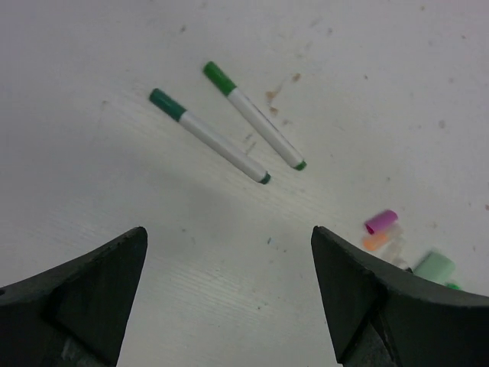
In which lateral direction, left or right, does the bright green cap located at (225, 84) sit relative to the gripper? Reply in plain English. Compared with the jaws, the bright green cap located at (225, 84) is off to the left.
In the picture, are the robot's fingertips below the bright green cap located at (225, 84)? Yes.
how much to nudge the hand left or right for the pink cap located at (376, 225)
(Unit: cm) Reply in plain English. Taken left-right from the claw, the pink cap located at (376, 225) is located 13.2 cm right.
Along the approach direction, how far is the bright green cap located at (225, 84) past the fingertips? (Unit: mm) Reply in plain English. The gripper's remaining advance to be level with the bright green cap located at (225, 84) is 150 mm.
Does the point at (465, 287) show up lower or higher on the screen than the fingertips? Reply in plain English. In the shot, the point at (465, 287) appears lower than the fingertips.
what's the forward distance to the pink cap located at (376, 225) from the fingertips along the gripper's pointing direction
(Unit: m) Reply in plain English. In the pointing direction, the distance still to close between the jaws and the pink cap located at (376, 225) is 0.082 m.
